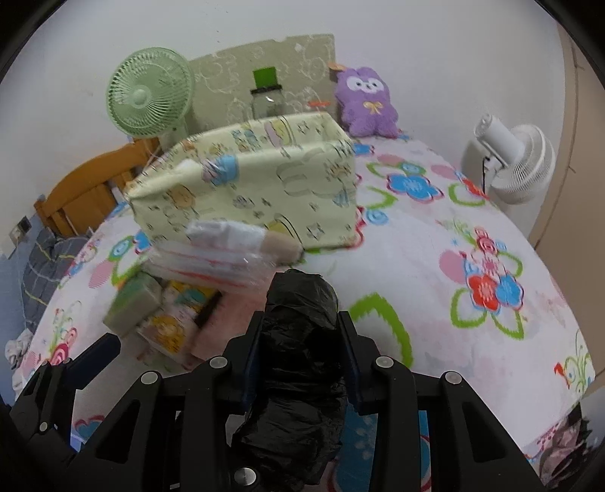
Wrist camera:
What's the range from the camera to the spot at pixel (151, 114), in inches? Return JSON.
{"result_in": 13.2}

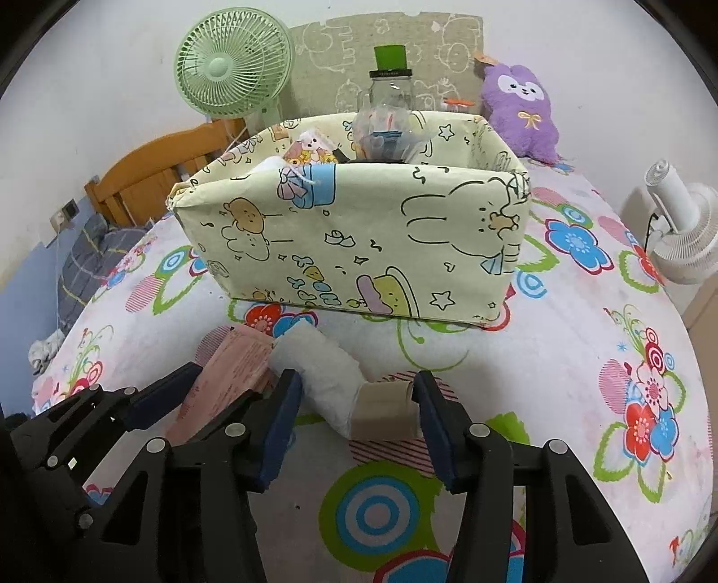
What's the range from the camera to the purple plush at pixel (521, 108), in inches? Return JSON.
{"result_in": 12.2}

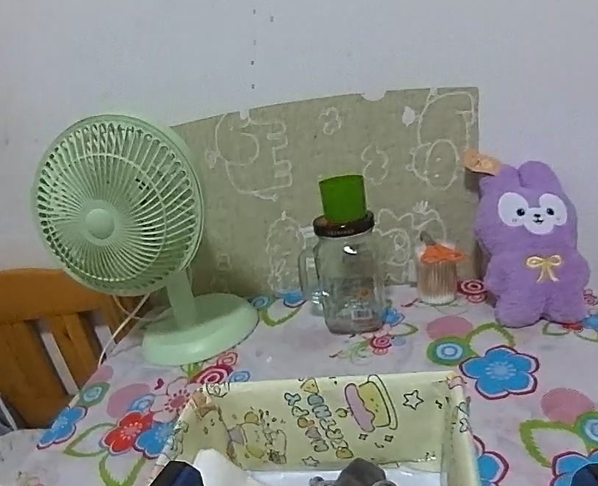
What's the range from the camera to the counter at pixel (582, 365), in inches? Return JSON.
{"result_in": 15.7}

